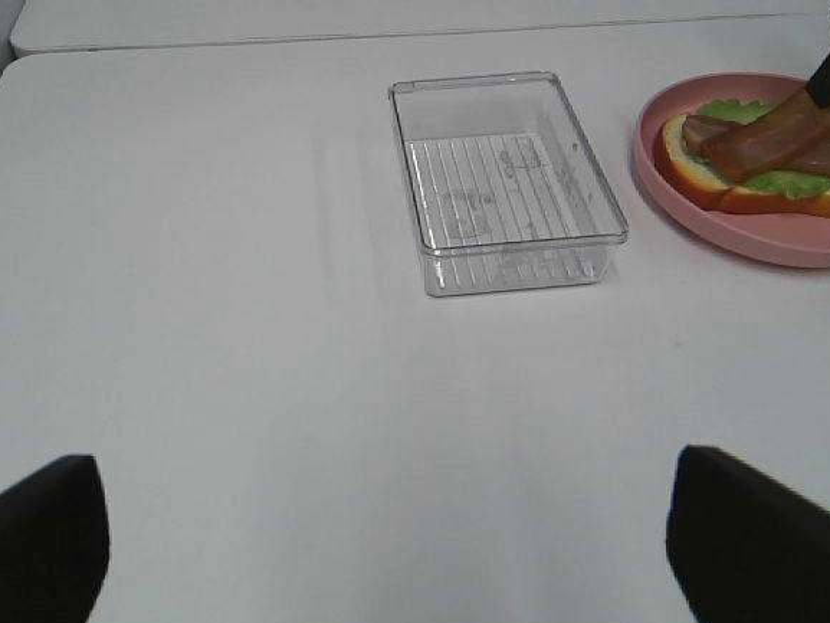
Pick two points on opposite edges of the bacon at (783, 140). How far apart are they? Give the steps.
True size ≈ 3.7 cm
Edges: (768, 112), (793, 158)
Apparent size = √((793 - 768)² + (158 - 112)²) = 52 px
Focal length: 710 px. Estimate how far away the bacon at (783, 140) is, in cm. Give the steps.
Depth = focal length × true size / apparent size = 710 × 3.7 / 52 = 50.5 cm
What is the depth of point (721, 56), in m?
0.670
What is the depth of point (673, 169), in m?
0.530
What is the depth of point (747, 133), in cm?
52.2
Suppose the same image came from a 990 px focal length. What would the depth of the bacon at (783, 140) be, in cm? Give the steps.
Depth = focal length × true size / apparent size = 990 × 3.7 / 52 = 70.4 cm
